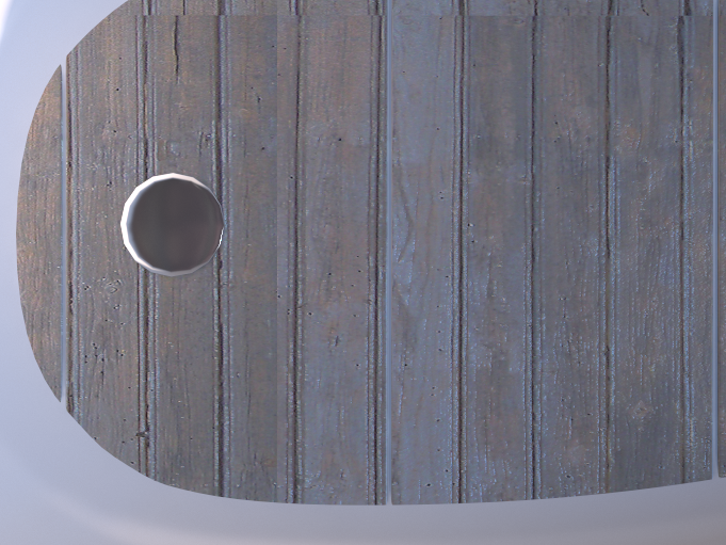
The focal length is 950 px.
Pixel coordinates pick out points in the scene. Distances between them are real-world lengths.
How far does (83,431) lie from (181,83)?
431 mm

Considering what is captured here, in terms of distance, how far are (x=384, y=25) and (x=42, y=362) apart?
0.57 metres

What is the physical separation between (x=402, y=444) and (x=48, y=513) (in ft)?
1.35

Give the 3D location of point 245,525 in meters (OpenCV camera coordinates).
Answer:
(-0.14, 0.30, 1.13)

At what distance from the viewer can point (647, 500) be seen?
1.12m

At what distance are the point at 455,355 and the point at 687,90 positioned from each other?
42 centimetres

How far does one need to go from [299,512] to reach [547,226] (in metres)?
0.45

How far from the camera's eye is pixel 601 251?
1120 millimetres

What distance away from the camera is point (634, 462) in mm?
1124

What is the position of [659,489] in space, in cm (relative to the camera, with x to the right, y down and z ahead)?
(35, 26, 112)

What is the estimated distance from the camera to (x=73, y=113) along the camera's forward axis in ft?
3.74

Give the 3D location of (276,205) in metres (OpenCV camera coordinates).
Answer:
(-0.10, -0.08, 1.13)

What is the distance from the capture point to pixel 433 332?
3.71 feet

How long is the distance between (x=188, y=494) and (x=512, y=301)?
17.7 inches

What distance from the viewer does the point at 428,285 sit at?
113cm

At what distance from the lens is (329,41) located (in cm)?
113

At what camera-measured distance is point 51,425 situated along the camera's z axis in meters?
1.14

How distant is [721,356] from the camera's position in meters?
1.12
